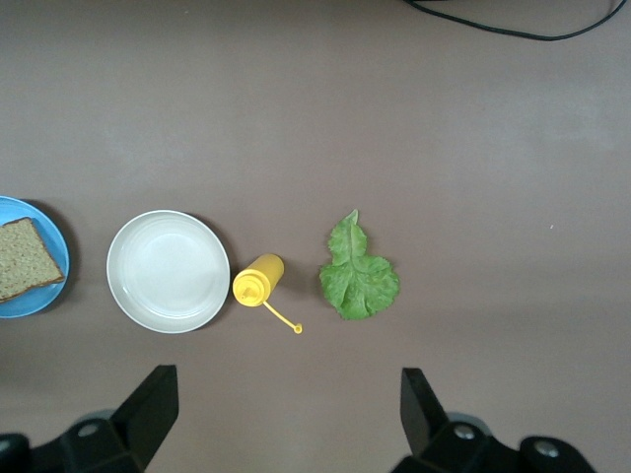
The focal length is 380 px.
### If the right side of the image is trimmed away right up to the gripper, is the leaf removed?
yes

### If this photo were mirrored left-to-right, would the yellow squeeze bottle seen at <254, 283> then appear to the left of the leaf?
no

